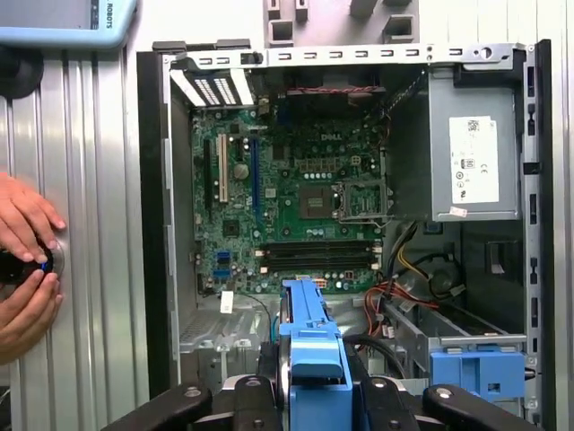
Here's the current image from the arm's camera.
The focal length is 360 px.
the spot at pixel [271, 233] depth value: 461 mm
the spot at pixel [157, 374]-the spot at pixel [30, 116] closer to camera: the spot at pixel [157, 374]
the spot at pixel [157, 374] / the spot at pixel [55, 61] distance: 436 mm
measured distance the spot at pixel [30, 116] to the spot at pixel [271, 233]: 366 mm
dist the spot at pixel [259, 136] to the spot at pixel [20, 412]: 505 mm
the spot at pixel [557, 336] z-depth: 480 mm
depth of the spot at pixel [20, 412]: 489 mm
